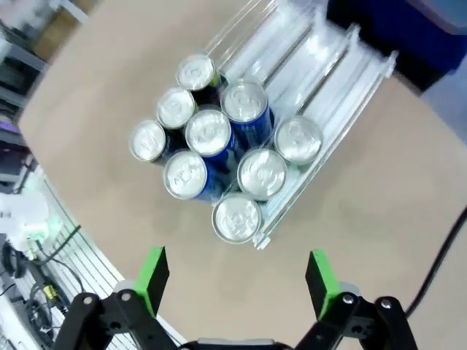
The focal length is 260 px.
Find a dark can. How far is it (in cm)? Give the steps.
Location: (244, 100)
Edges: (231, 123), (267, 101)
Span in pixels = √((267 - 231)² + (123 - 101)²) = 42 px
Physical span ≈ 4.7 cm
Depth = focal length × physical span / span in pixels = 260 × 4.7 / 42 = 29.1 cm
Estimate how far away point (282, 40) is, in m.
0.416
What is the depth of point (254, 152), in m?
0.270
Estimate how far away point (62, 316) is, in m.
0.610
